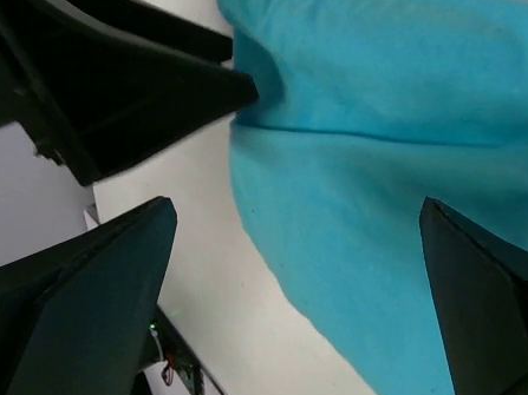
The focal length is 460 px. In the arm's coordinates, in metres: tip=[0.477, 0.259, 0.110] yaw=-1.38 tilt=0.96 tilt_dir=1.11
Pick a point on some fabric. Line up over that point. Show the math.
Fabric: at (507, 107)
Spot straight below the gripper: (418, 160)
Offset right in the picture ~ 0.033 m
Offset up in the picture ~ 0.028 m
Picture right, in the arm's axes = (cos(yaw), sin(yaw)) = (cos(-1.38), sin(-1.38)) = (0.190, -0.982)
Picture up, in the arm's axes = (-sin(yaw), cos(yaw)) = (0.982, 0.190)
Move = offset right * picture right + offset up * picture up = 0.033 * (0.190, -0.982) + 0.028 * (0.982, 0.190) = (0.034, -0.027) m
Target = tip + move = (0.477, 0.259) + (0.034, -0.027) = (0.511, 0.232) m
Distance to move = sqrt(0.034**2 + (-0.027)**2) = 0.043 m
Lined up before moving (within 0.02 m)? 0.043 >= 0.02, so no
